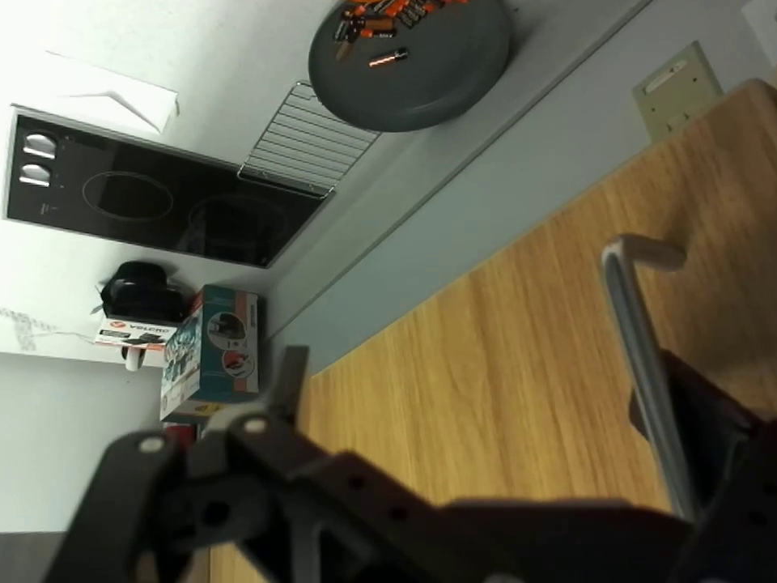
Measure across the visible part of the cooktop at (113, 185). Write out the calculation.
Real size ~ 48.5 cm
Edge pixels: (11, 162), (299, 229)
Size in pixels = sqrt((299 - 11)**2 + (229 - 162)**2) = 296 px
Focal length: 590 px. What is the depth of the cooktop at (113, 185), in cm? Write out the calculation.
Distance = focal length * real size / size in pixels = 590 * 48.5 / 296 = 96.7 cm
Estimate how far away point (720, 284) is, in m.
0.155
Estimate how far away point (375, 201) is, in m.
1.034
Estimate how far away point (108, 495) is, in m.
0.095
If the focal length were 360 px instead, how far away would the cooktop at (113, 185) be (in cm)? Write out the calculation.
Distance = focal length * real size / size in pixels = 360 * 48.5 / 296 = 59.0 cm
